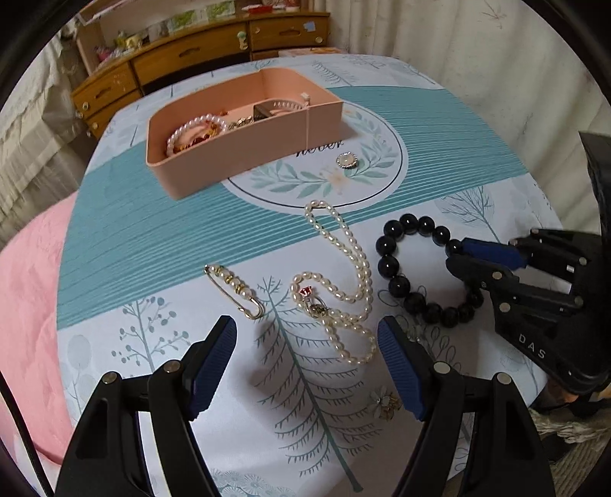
Q: The flower brooch near <384, 401> — depth in cm? Tell me briefly.
A: It's roughly 12.3 centimetres from the lens.
Q: Is it the gold pearl pin near <235, 287> or the pink tray near <267, 134> that's farther from the camera? Tell me briefly.
A: The pink tray is more distant.
Q: Say how far the gold pearl pin near <235, 287> is from the surface at <445, 283>. (Unit: cm) Tell me briefly.
A: Approximately 15.4 centimetres.
